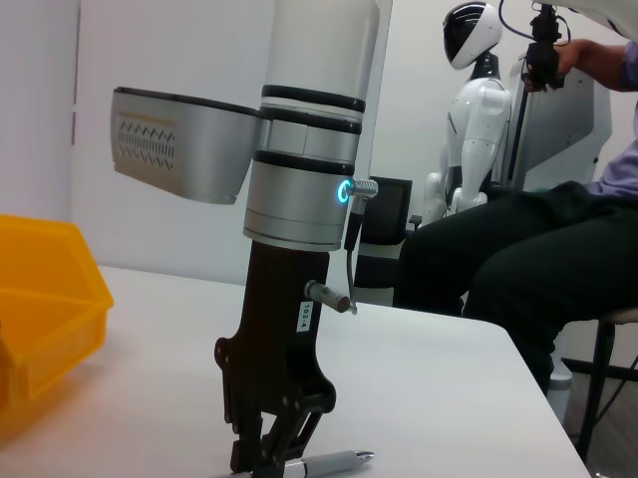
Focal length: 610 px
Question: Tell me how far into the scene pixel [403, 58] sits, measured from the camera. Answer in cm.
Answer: about 255.7 centimetres

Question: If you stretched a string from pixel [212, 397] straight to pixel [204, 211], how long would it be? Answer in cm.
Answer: about 37.6 centimetres

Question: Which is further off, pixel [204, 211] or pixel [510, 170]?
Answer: pixel [510, 170]

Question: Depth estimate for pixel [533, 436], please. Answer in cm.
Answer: about 48.7 centimetres

